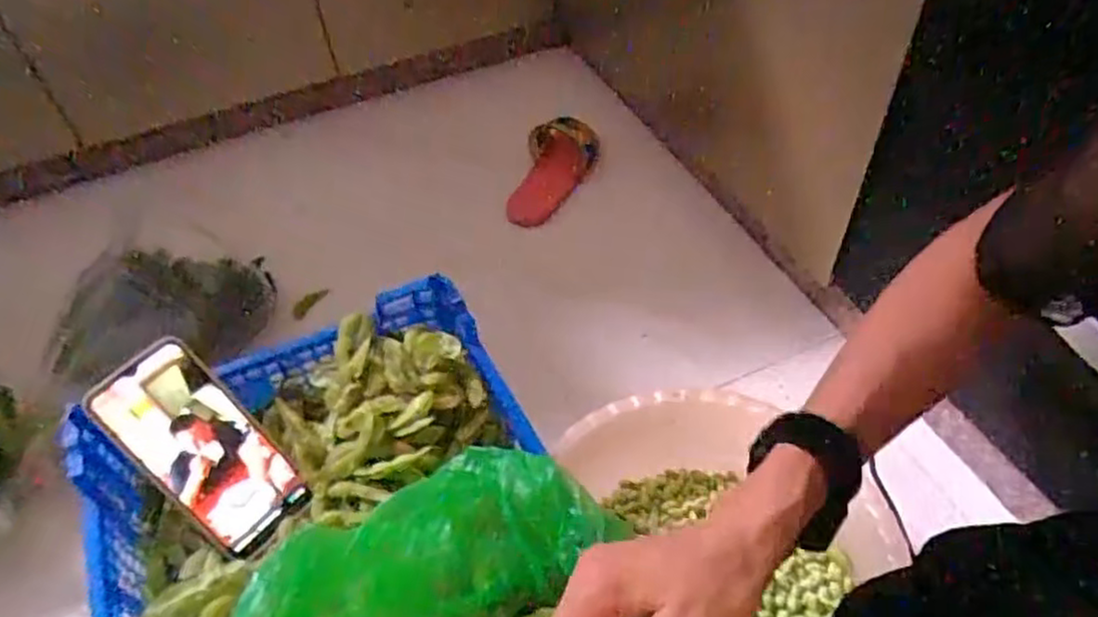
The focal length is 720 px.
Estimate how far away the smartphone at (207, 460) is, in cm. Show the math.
Edges: (122, 365), (277, 526)
Actual size across the line of sight ≈ 16.5 cm
Size in pixels = √((277 − 122)² + (526 − 365)²) = 223 px
Distance from the camera = focal length × actual size ÷ size in pixels = 720 × 16.5 ÷ 223 = 53.3 cm
